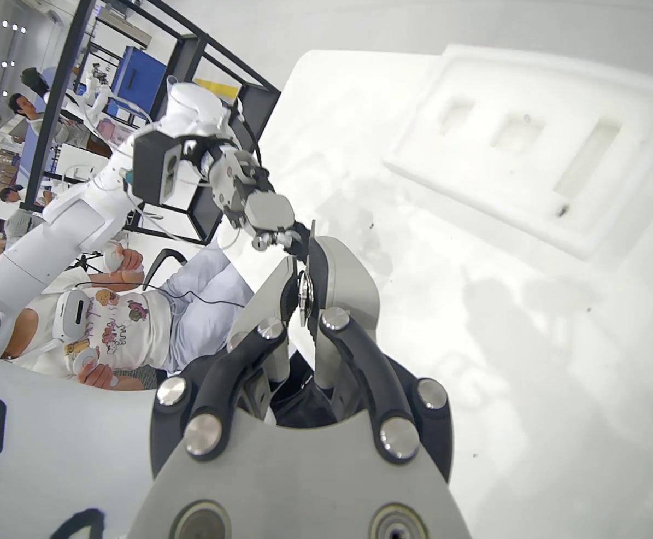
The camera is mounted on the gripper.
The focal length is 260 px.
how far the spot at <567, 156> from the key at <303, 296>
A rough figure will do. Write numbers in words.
thirty-seven centimetres
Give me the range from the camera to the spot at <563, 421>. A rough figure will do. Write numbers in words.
twenty-nine centimetres
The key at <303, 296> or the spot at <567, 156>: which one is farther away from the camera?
the spot at <567, 156>
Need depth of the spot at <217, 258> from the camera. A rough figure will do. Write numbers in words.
ninety-three centimetres
